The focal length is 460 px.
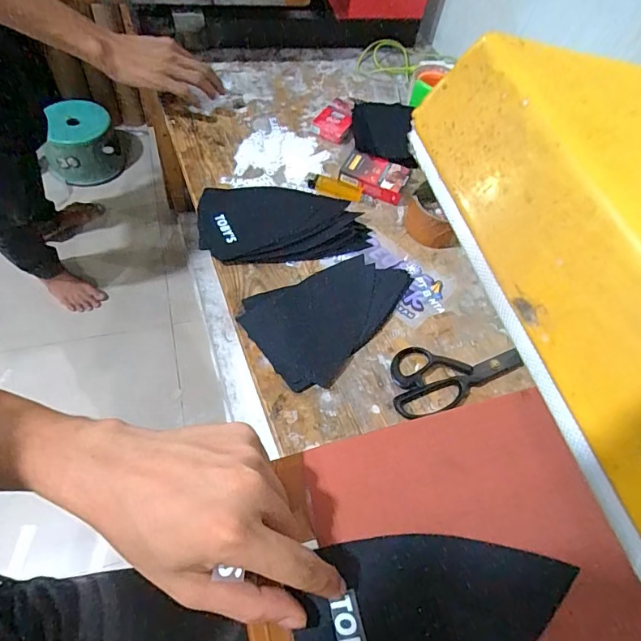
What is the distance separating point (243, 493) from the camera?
226mm

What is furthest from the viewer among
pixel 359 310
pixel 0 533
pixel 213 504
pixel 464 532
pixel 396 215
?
pixel 0 533

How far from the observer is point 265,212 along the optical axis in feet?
1.962

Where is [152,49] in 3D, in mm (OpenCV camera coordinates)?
(-228, -368, 618)

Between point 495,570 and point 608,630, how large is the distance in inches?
2.71

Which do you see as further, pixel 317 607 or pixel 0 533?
pixel 0 533

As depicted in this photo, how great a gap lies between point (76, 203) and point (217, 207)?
114.3cm

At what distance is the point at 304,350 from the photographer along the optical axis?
50.1 centimetres

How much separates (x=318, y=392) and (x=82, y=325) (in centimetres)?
108.7

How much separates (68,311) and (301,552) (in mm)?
1315

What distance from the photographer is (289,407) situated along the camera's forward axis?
467 millimetres

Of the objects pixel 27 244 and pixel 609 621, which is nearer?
pixel 609 621

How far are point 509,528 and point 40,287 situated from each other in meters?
1.420

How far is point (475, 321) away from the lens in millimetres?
546

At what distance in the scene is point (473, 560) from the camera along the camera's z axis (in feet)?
0.913

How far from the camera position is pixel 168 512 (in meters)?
0.224

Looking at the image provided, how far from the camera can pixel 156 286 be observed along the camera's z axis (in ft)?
4.667

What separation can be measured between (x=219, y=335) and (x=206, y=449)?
1027mm

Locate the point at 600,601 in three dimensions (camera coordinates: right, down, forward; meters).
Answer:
(0.167, 0.168, 0.271)

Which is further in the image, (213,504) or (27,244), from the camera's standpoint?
(27,244)

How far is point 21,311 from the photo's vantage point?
4.318ft

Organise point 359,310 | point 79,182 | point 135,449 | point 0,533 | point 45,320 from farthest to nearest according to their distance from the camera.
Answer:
point 79,182, point 45,320, point 0,533, point 359,310, point 135,449

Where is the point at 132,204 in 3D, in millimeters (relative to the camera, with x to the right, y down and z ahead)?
(-631, -392, 1535)
